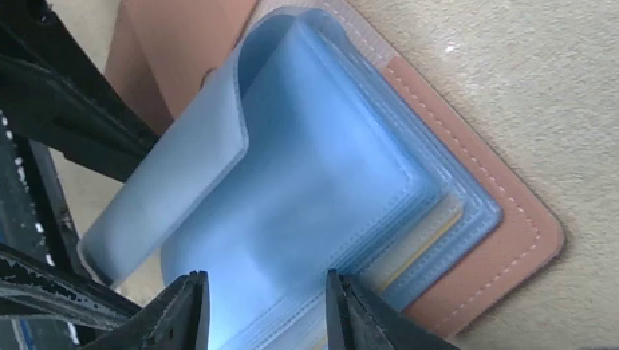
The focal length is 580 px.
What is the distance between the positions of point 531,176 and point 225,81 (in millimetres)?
73

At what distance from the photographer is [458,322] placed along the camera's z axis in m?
0.15

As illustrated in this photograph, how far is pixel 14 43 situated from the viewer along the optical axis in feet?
0.51

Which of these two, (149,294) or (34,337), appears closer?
(149,294)

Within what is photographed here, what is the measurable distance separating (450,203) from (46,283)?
0.11 meters

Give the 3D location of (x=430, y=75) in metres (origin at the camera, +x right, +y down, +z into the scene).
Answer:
(0.029, -0.024, 0.143)

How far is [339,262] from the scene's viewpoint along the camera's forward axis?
0.15 m

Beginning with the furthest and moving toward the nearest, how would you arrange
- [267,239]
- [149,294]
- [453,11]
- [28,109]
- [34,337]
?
[34,337]
[149,294]
[28,109]
[267,239]
[453,11]

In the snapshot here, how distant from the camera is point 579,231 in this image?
0.412 feet

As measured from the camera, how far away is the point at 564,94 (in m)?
0.12

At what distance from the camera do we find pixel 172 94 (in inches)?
7.95

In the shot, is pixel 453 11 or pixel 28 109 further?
pixel 28 109

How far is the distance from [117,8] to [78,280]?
0.402 ft

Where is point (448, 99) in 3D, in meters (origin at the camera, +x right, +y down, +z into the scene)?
(0.033, -0.018, 0.141)

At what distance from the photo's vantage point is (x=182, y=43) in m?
0.19

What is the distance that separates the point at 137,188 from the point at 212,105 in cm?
3.7

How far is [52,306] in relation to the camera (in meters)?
0.17

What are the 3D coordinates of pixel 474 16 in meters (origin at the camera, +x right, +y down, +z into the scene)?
(0.037, -0.036, 0.133)

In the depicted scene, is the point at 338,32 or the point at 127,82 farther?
the point at 127,82

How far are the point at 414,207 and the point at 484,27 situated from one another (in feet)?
0.14

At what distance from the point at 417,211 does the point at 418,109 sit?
0.085 ft

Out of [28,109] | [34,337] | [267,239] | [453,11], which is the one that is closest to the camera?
[453,11]

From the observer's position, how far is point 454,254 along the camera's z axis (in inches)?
5.51
